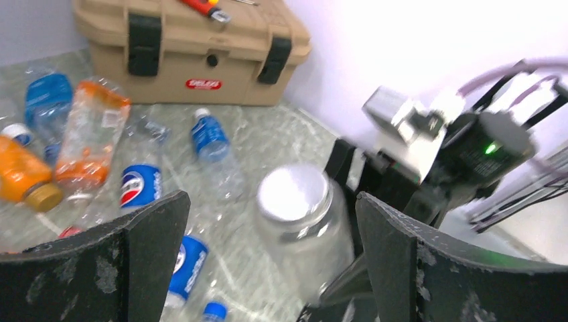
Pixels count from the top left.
In the picture, if the blue cap seen at (x=216, y=308) slid a little to the right, would the sideways gap between the blue cap seen at (x=216, y=308) and the silver-lidded bottle seen at (x=302, y=224) widen? -> no
Suppose a cable pulls the blue-labelled bottle seen at (x=220, y=164) and the silver-lidded bottle seen at (x=302, y=224) toward the lens at the same speed. Does the silver-lidded bottle seen at (x=302, y=224) arrive first? -> yes
Sorting objects by depth in ascending order, with depth measured from the camera, which comes first, the blue-labelled bottle seen at (x=220, y=164) or the blue cap seen at (x=216, y=308)? -> the blue cap
If the blue cap seen at (x=216, y=308) drifted to the left in the image, would it gain clearance from the silver-lidded bottle seen at (x=302, y=224)? -> yes
